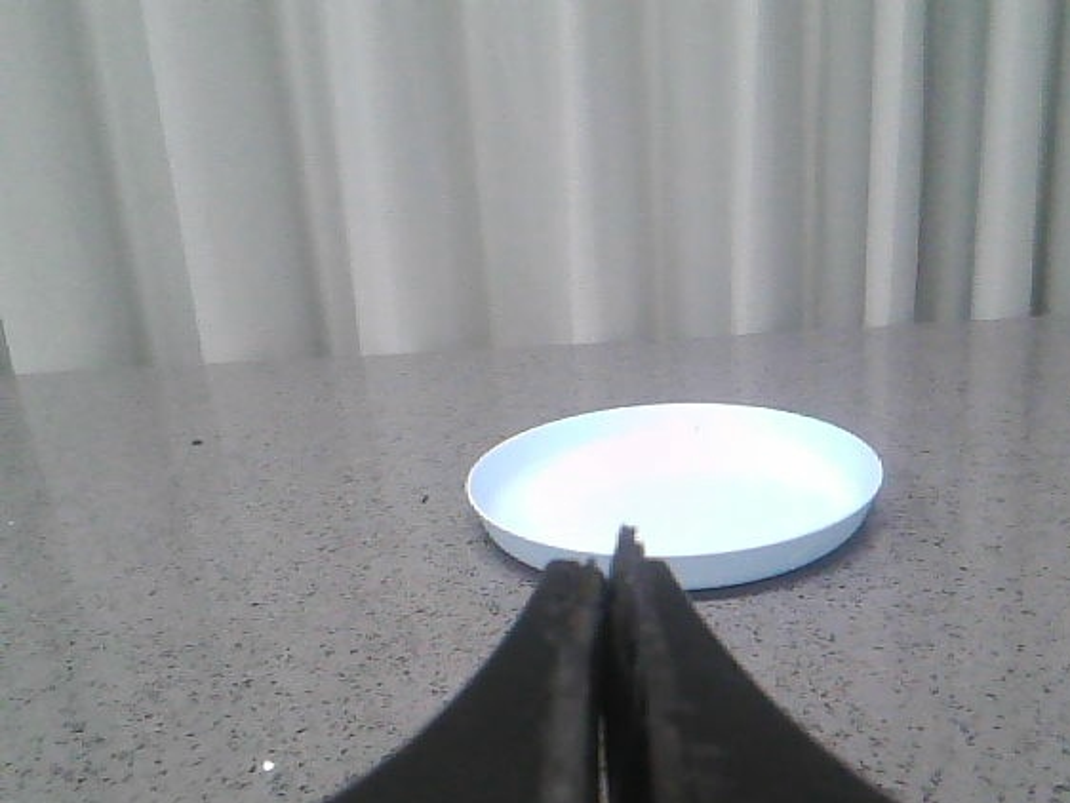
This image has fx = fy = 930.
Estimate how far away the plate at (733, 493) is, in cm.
40.2
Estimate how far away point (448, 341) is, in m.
0.774
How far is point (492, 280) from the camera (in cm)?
76.8
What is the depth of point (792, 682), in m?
0.294
